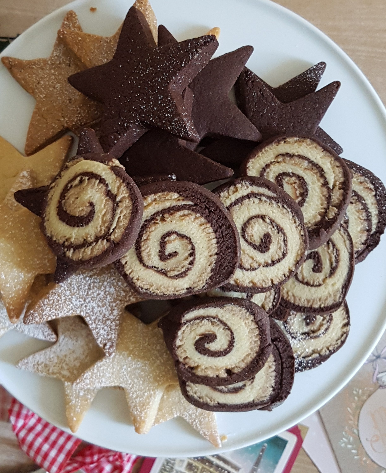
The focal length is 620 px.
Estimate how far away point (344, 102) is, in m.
0.33
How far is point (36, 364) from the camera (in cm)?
31.9
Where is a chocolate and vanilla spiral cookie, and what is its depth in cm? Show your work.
Pixel: (180, 243)
Endpoints: (152, 298), (207, 190)
Apparent size = sqrt((207 - 152)^2 + (298 - 190)^2) = 121 px
Real size: about 5.7 cm
Depth = focal length * real size / apparent size = 620 * 5.7 / 121 = 29.2 cm
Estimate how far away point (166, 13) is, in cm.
32.0
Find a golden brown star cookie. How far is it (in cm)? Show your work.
Pixel: (128, 374)
Endpoints: (72, 427), (162, 341)
Apparent size = sqrt((162 - 72)^2 + (427 - 341)^2) = 124 px
Real size: about 6.5 cm
Depth = focal length * real size / apparent size = 620 * 6.5 / 124 = 32.5 cm
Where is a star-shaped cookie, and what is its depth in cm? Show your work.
Pixel: (143, 84)
Endpoints: (101, 143), (202, 36)
Apparent size = sqrt((202 - 101)^2 + (143 - 36)^2) = 147 px
Real size: about 6.9 cm
Depth = focal length * real size / apparent size = 620 * 6.9 / 147 = 29.1 cm
